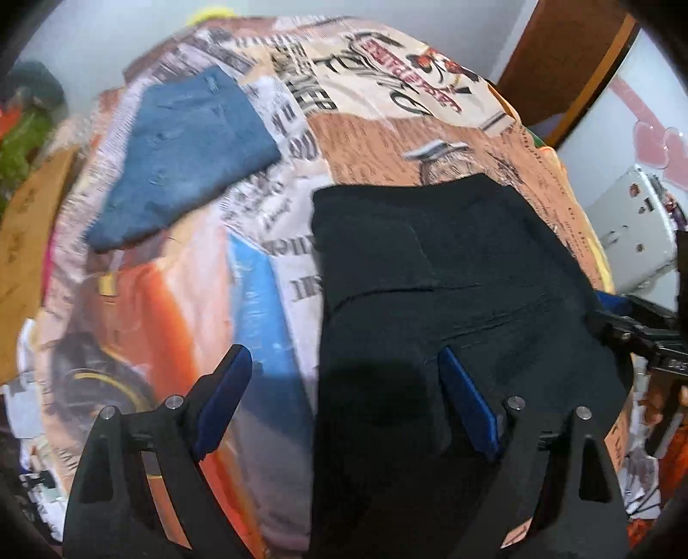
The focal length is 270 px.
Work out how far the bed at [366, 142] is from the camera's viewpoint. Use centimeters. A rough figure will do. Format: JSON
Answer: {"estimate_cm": 26}
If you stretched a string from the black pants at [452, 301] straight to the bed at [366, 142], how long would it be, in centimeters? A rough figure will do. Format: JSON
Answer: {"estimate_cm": 21}
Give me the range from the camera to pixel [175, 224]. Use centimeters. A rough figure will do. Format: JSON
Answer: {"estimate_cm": 24}
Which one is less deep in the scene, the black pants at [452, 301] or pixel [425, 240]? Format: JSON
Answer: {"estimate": "black pants at [452, 301]"}
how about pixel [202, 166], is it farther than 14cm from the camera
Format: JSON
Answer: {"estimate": true}
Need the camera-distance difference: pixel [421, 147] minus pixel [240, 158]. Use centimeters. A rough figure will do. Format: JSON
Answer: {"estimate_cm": 4}
